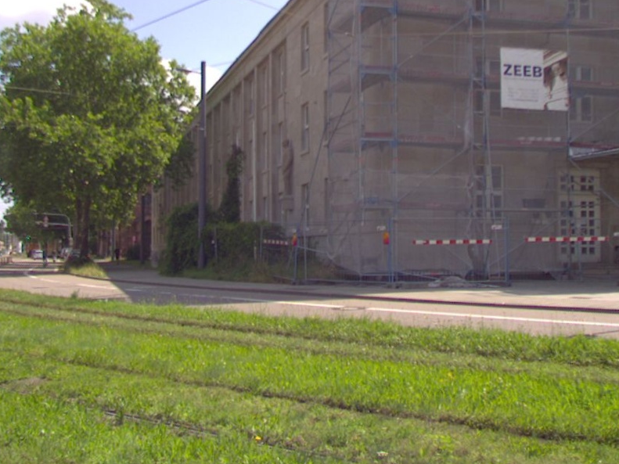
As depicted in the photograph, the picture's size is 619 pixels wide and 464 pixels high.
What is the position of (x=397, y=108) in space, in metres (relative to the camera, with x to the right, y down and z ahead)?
(2.66, -3.67, 24.04)

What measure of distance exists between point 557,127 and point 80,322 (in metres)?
18.9

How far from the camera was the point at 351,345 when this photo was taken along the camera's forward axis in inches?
468

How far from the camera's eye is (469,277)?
2465 cm

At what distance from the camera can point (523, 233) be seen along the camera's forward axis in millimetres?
26886

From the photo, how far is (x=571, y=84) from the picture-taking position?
85.2 feet

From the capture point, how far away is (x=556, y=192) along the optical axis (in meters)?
27.4

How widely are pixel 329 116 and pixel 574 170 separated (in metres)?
8.80

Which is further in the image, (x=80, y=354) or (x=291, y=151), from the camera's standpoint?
(x=291, y=151)

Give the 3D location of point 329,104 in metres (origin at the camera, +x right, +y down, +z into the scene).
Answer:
(0.65, -4.22, 26.56)

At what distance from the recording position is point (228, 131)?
52.9 m

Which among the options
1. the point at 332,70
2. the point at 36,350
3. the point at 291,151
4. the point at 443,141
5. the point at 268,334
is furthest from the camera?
the point at 291,151

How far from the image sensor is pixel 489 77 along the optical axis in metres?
25.0

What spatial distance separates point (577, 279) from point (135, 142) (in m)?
29.0

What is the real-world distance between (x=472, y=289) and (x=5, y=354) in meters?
15.3

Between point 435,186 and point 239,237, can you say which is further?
point 239,237

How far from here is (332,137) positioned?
26074 millimetres

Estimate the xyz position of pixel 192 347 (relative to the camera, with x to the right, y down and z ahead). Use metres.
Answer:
(-1.60, 1.54, 10.67)

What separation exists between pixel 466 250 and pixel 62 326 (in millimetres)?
15797

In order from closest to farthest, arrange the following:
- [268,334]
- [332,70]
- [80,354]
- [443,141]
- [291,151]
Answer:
[80,354]
[268,334]
[443,141]
[332,70]
[291,151]

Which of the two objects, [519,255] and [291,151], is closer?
[519,255]

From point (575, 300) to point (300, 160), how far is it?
17.7 m

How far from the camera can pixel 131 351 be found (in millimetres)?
10359
